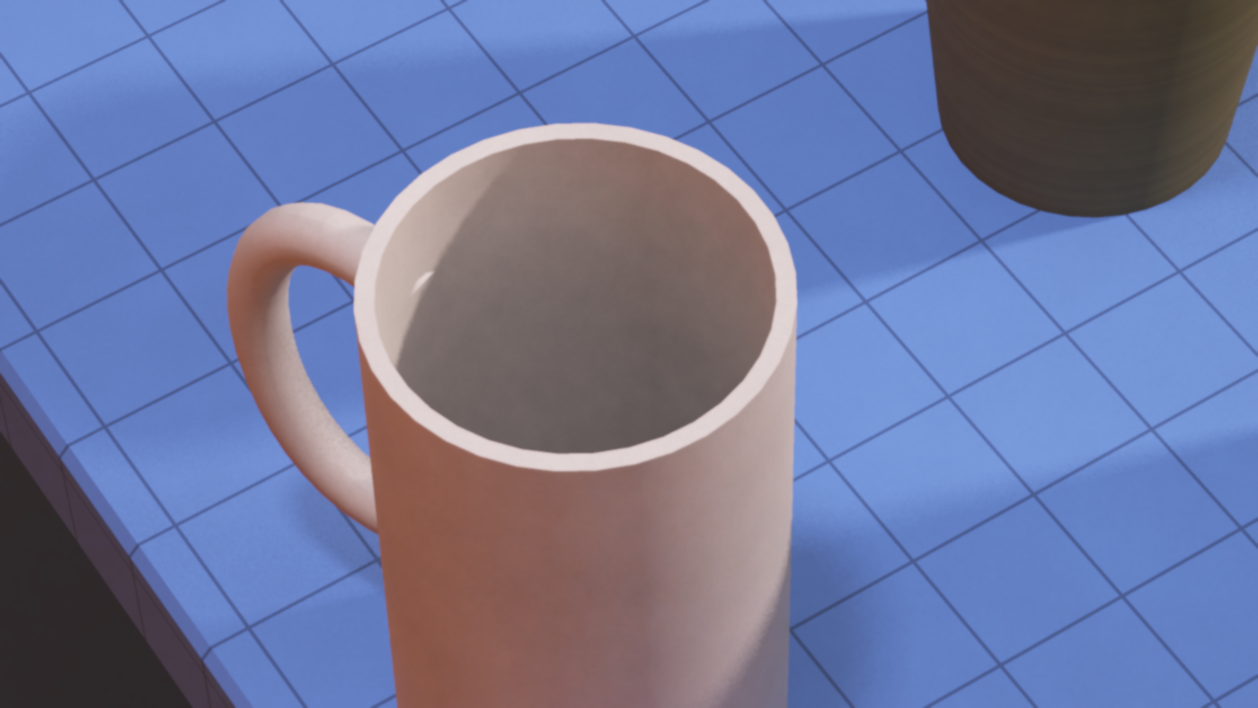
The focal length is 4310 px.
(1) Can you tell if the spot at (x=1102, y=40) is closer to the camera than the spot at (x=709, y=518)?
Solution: no
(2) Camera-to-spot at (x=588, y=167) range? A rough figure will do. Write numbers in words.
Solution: sixty-six centimetres
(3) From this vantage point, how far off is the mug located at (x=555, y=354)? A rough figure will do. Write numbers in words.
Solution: seventy centimetres
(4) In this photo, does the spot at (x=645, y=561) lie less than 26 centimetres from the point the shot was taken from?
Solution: no
